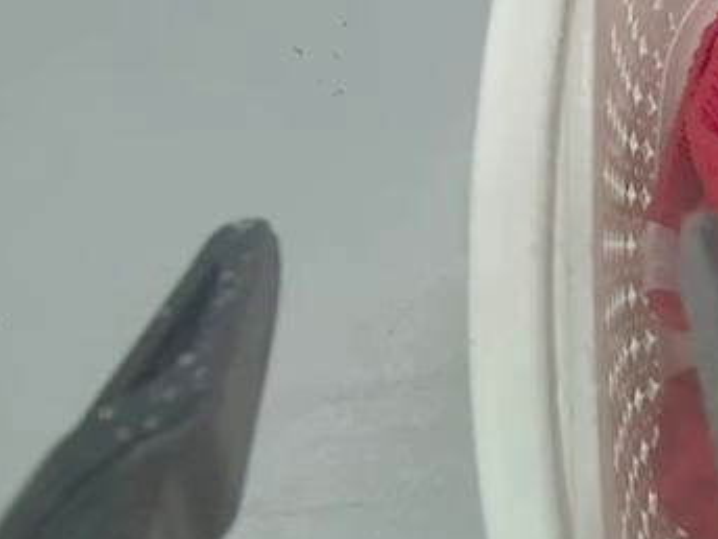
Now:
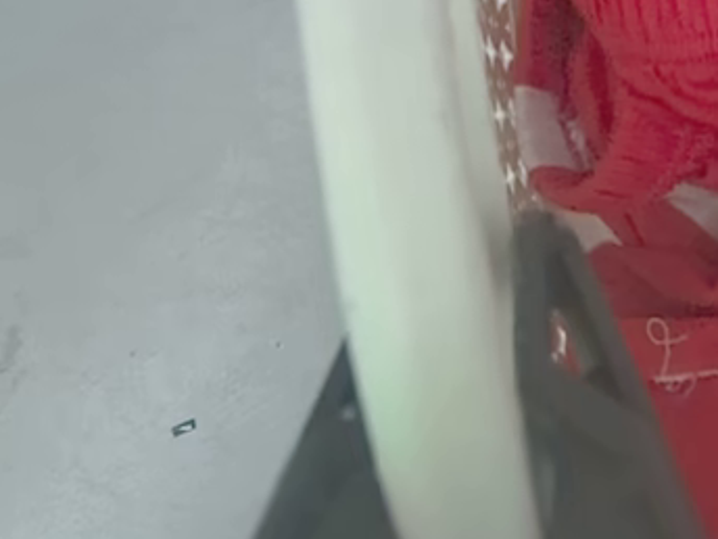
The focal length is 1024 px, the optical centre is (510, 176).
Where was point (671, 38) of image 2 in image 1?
out of view
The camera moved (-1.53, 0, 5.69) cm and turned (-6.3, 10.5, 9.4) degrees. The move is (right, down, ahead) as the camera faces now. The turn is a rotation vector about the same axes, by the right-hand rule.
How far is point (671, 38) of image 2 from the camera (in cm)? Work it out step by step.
In image 1: out of view, so can't triangulate
Estimated depth ≈ 17.7 cm
